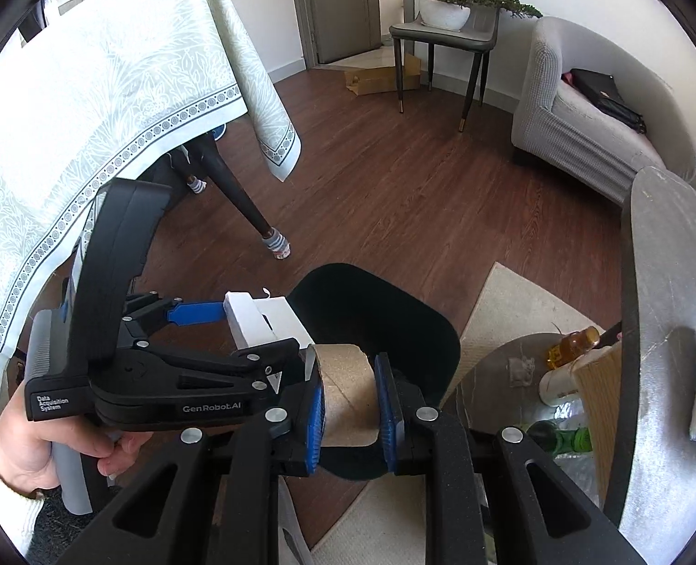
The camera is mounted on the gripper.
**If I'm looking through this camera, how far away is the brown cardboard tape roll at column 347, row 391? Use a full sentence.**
The brown cardboard tape roll at column 347, row 391 lies at roughly 3.9 inches from the camera.

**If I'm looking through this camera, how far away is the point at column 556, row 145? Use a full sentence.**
The point at column 556, row 145 lies at roughly 25.9 inches from the camera.

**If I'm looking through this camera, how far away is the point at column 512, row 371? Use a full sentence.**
The point at column 512, row 371 lies at roughly 16.1 inches from the camera.

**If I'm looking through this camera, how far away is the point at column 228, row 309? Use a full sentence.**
The point at column 228, row 309 lies at roughly 8.1 inches from the camera.

